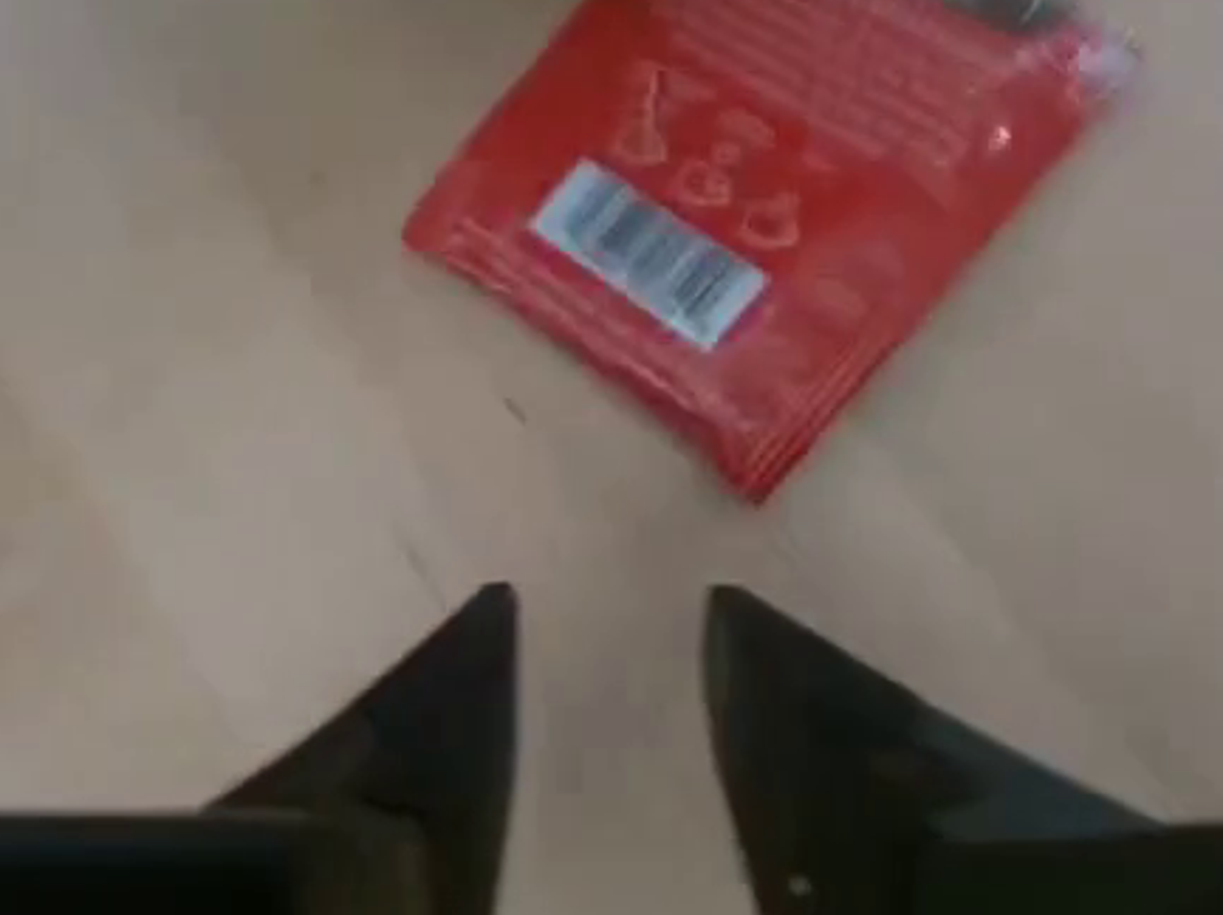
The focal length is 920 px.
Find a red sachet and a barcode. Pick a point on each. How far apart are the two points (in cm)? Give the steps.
Red sachet: at (727, 190), depth ≈ 11.9 cm
Barcode: at (622, 235), depth ≈ 12.1 cm
Offset in the image plane ≈ 1.5 cm
Depth offset = 12.1 - 11.9 = 0.2 cm
Total distance = sqrt(offset in the image plane^2 + depth offset^2) = sqrt(1.5^2 + 0.2^2) = 1.5 cm
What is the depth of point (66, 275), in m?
0.143
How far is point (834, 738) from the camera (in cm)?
7.1
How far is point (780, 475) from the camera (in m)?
0.117
